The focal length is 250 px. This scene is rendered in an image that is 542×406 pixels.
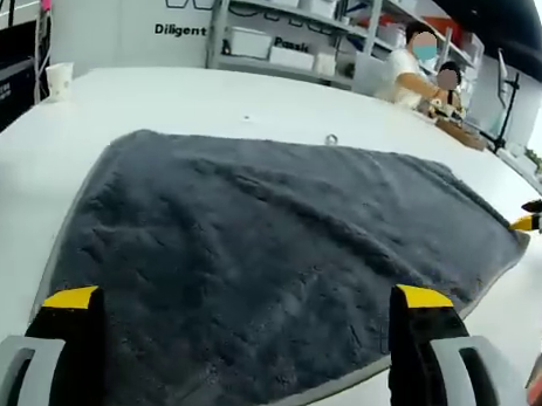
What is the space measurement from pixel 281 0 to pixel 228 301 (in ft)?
7.417

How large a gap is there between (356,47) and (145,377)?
347.9 centimetres

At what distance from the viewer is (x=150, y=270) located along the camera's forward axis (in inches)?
5.94

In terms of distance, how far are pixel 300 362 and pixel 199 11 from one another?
2742 millimetres

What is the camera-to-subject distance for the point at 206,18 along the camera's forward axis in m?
1.927

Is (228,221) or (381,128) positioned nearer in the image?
(228,221)

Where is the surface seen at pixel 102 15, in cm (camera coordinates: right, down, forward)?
(-154.4, -173.8, 140.5)

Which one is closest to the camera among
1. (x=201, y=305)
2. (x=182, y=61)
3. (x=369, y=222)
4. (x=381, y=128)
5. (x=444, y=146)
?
(x=201, y=305)

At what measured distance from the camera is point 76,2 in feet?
3.769

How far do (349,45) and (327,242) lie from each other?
3261 millimetres

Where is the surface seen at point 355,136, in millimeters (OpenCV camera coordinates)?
(186, -141, 506)

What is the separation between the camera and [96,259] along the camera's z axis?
14.2cm

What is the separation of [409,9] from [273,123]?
314.6 cm

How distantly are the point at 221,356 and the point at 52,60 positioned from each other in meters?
2.776

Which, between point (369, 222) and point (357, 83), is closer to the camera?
point (369, 222)

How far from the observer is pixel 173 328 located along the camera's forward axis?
0.409 ft

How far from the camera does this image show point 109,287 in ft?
0.427

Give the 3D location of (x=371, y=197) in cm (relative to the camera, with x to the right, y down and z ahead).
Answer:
(12.9, -0.6, 29.9)

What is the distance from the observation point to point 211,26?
1.990m

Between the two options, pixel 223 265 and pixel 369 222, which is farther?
pixel 369 222

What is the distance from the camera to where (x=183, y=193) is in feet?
0.727

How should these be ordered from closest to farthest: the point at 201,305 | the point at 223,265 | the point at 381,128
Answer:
the point at 201,305 → the point at 223,265 → the point at 381,128

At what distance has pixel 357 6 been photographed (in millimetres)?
2286
